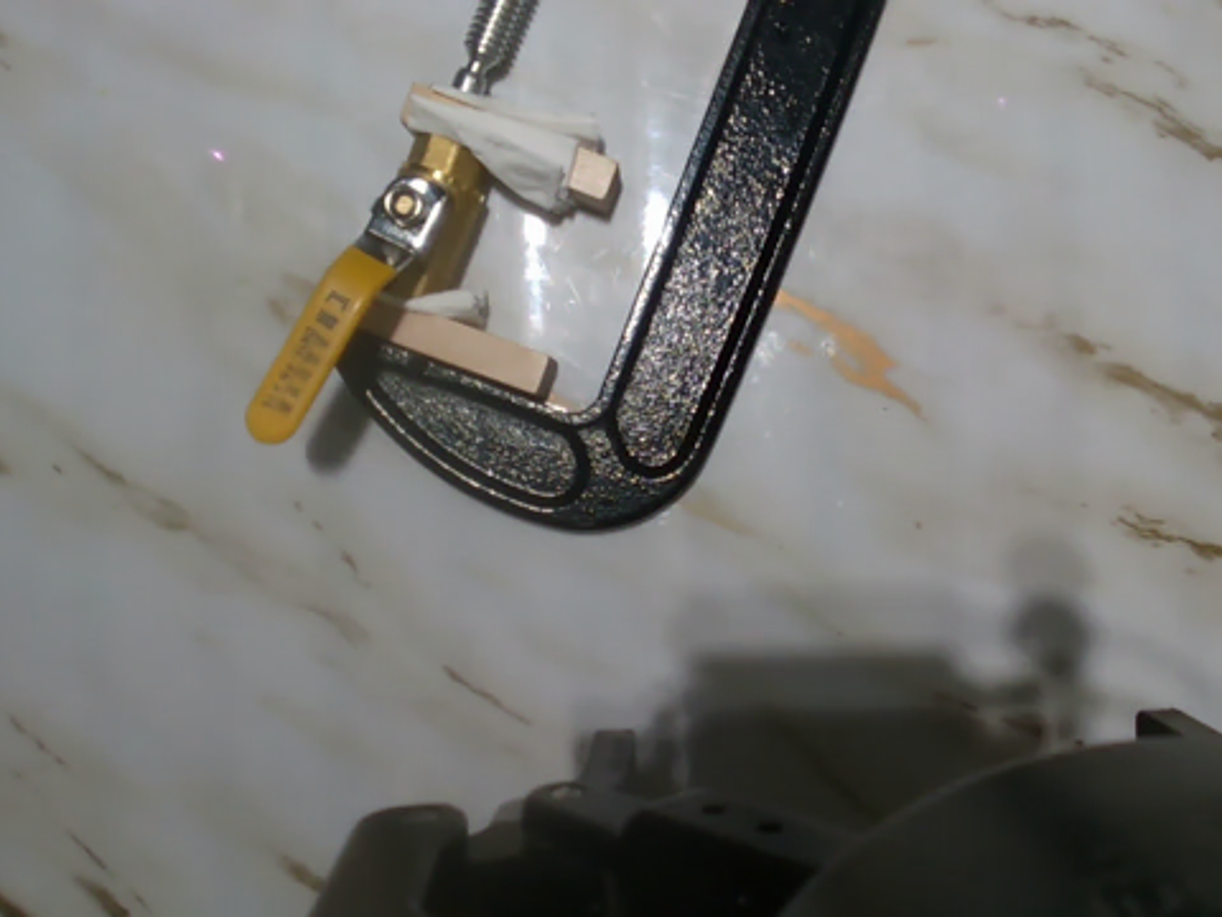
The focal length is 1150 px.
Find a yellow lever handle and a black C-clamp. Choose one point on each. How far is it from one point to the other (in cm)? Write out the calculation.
Yellow lever handle: at (360, 276), depth ≈ 36.6 cm
Black C-clamp: at (586, 469), depth ≈ 41.6 cm
Offset across the image ≈ 9.2 cm
Depth offset = 41.6 - 36.6 = 5.0 cm
Total distance = √(offset across the image² + depth offset²) = √(9.2² + 5.0²) = 10.5 cm
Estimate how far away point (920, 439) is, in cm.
42.7
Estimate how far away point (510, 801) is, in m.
0.428
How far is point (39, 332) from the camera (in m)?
0.427
